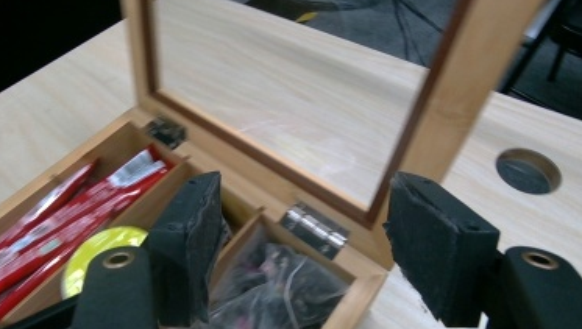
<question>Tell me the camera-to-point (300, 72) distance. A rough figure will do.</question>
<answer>Approx. 0.40 m</answer>
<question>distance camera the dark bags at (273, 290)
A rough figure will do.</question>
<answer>Approx. 0.19 m</answer>
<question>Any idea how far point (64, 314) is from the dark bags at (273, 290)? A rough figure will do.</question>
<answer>Approx. 0.14 m</answer>
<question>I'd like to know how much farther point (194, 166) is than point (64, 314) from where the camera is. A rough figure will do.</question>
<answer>Approx. 0.18 m</answer>
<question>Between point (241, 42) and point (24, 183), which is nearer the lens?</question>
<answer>Point (24, 183)</answer>
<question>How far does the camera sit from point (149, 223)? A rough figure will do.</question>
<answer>Approx. 0.23 m</answer>
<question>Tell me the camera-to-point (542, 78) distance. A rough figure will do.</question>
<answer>Approx. 1.26 m</answer>
